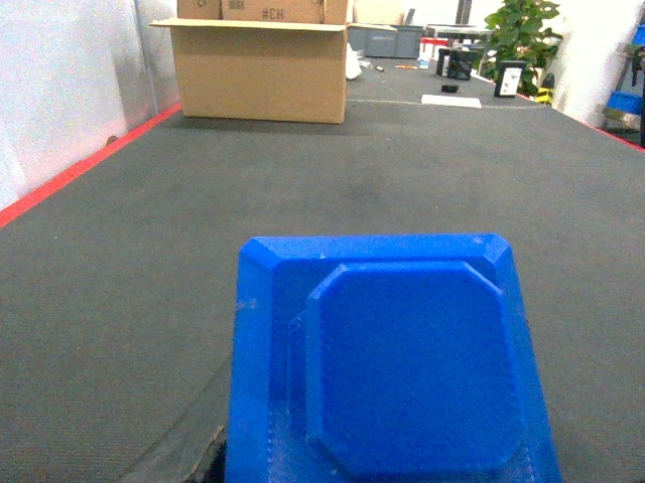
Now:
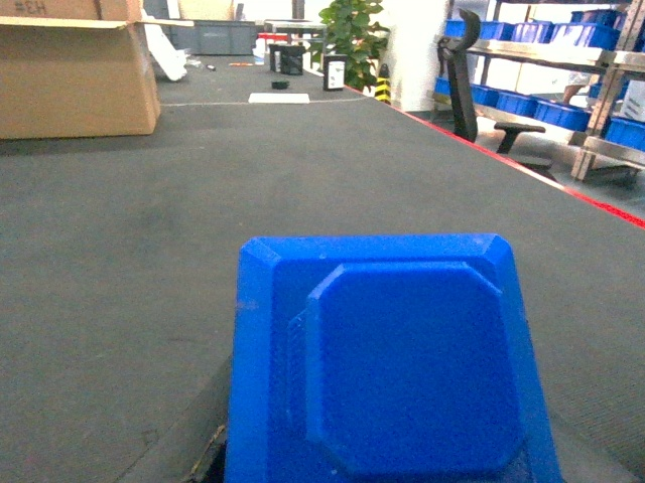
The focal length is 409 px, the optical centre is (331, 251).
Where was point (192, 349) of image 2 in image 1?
hidden
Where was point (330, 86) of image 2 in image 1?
[502, 92]
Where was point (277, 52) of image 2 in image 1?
[446, 57]
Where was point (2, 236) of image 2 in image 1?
[250, 191]
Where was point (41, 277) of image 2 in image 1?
[286, 224]
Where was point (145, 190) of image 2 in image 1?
[348, 169]
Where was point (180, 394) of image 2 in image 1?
hidden
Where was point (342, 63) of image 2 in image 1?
[519, 70]
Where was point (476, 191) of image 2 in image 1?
out of view
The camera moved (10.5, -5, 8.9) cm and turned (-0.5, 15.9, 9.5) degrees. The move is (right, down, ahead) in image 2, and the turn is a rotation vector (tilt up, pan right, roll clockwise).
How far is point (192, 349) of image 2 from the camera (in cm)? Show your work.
Match in image 1: hidden, so can't triangulate
Depth ≈ 38.4 cm
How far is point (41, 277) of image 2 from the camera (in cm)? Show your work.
Match in image 1: (286, 224)
Lens distortion: small
Corrected for the turn = (286, 224) rotated by (0.5, -15.9, -9.5) degrees = (160, 237)
Disparity in x = 160 − 41 = 119 px
Pixels from centre = 160 − 331 = -171 px
Depth = (focal length × move right − pixels from centre × move ahead) ÷ disparity = (409 × 10.5 − (-171) × 8.9) ÷ 119 = (4294.5 − (-1521.9)) ÷ 119 = 5816.4 ÷ 119 = 48.9 cm
